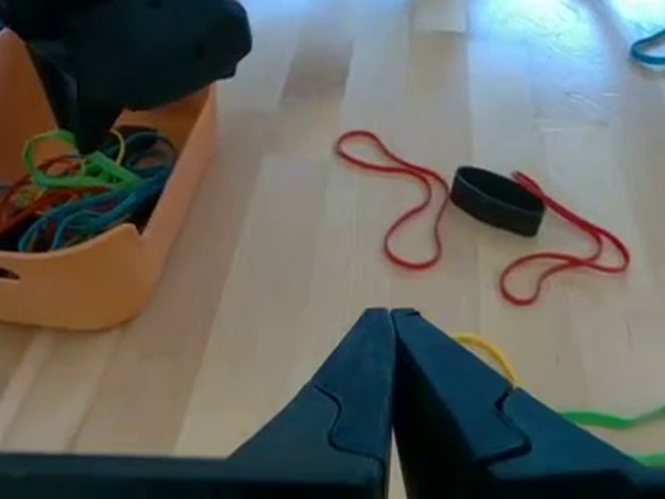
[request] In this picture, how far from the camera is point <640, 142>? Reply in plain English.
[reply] 40.4 centimetres.
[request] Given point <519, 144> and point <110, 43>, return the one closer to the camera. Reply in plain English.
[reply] That would be point <110, 43>.
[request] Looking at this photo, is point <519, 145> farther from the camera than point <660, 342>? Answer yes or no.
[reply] yes
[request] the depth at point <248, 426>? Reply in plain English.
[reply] It's 27.6 centimetres away.
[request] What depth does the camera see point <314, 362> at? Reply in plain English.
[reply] I'd say 29.8 centimetres.
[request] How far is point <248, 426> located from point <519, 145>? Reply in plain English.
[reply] 25.9 centimetres or so.
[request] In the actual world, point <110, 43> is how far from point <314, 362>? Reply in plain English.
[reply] roughly 17.2 centimetres
